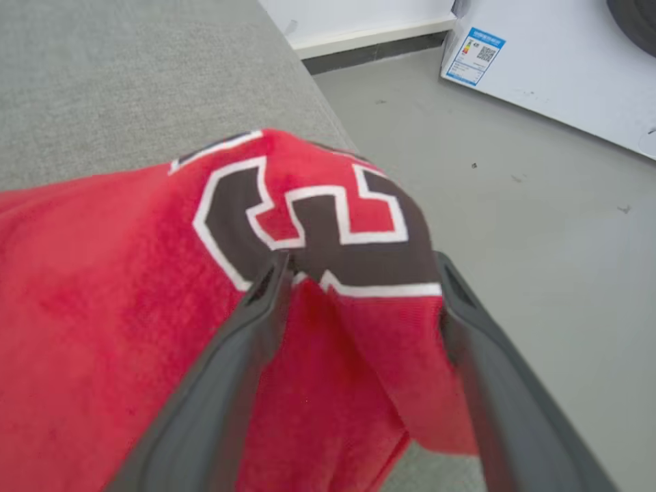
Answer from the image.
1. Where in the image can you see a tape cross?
This photo doesn't show any tape cross.
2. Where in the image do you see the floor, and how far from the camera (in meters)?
(600, 287), 0.579 meters
